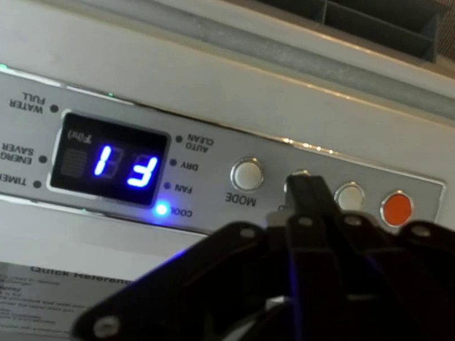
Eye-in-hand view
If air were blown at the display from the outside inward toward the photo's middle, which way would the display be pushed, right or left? Right.
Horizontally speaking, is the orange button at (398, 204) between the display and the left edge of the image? No.
